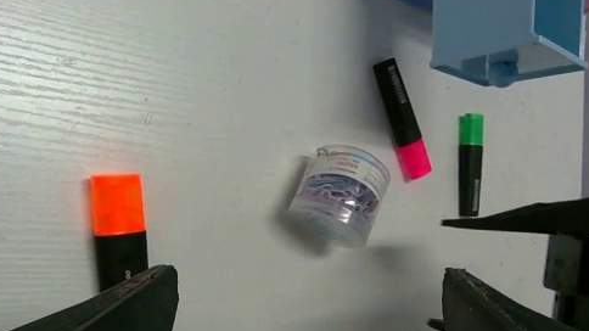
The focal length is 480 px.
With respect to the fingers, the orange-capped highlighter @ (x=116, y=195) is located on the left.
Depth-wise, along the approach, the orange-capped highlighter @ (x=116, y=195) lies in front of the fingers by 9.1 centimetres.
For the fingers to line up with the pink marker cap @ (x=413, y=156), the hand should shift 8.2 centimetres right.
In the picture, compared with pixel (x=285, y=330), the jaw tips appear higher.
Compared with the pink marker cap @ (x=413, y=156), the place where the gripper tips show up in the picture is lower.
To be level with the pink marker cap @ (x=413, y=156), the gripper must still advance 23.2 centimetres.
